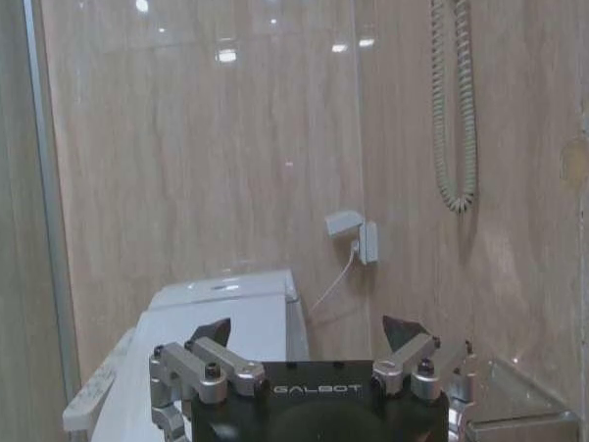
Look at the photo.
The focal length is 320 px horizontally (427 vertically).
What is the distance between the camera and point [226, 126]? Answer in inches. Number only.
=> 39.6
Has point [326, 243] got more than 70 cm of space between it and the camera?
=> Yes.
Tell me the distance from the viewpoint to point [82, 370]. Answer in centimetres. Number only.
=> 100.4
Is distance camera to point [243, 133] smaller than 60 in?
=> Yes.
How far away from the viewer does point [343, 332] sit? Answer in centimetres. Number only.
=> 104.8
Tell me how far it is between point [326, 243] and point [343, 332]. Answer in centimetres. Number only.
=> 23.3
